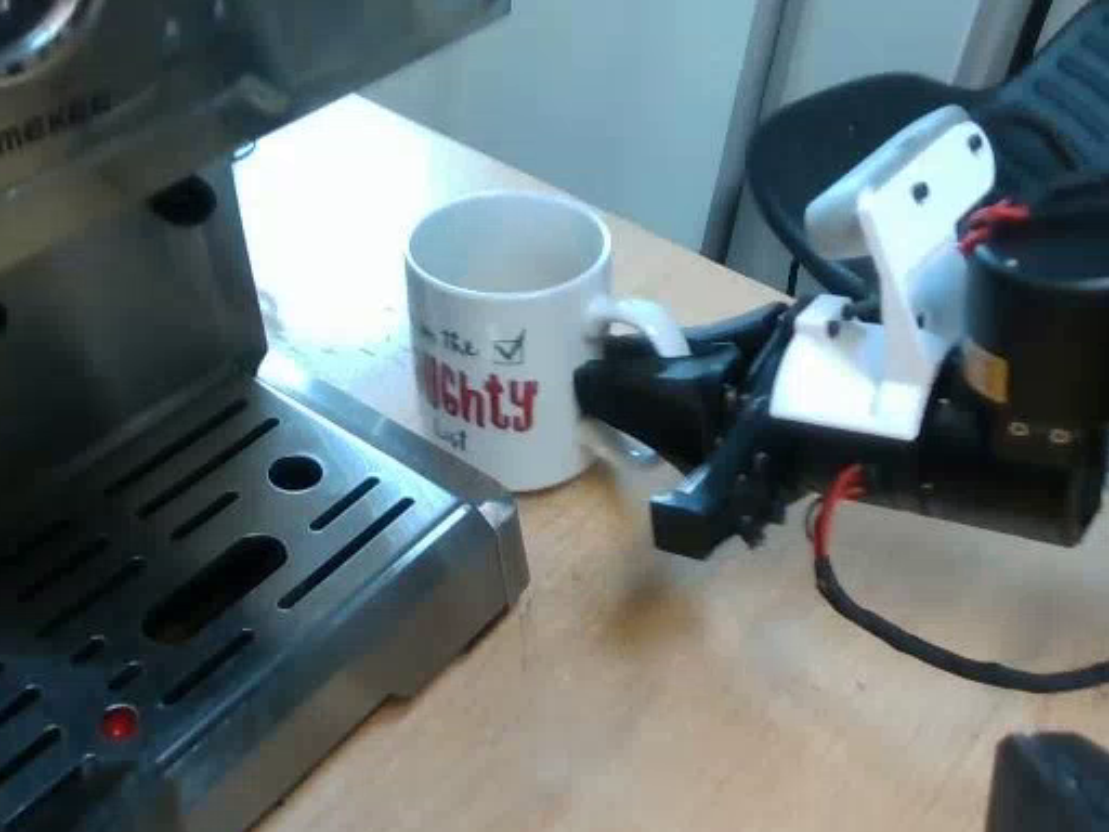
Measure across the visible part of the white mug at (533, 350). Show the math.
Real size ≈ 10.7 cm
Edge pixels: (435, 213), (596, 438)
Size in the image = √((596 − 435)² + (438 − 213)²) = 277 px
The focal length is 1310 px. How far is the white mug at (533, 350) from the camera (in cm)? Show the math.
Distance from the camera = focal length × real size / size in the image = 1310 × 10.7 / 277 = 50.6 cm
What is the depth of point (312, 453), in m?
0.468
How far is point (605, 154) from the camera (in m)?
1.482
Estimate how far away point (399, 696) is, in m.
0.466
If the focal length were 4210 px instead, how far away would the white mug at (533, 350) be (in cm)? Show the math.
Distance from the camera = focal length × real size / size in the image = 4210 × 10.7 / 277 = 162.6 cm
